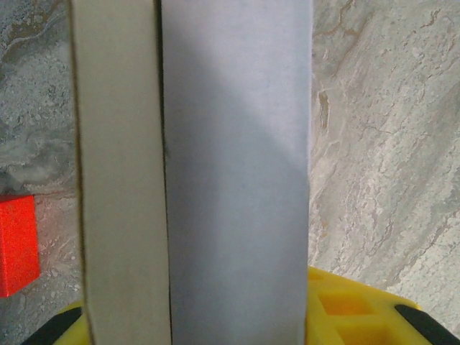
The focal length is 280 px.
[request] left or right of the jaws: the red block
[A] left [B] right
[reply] A
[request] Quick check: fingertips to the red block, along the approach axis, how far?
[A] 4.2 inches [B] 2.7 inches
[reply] B
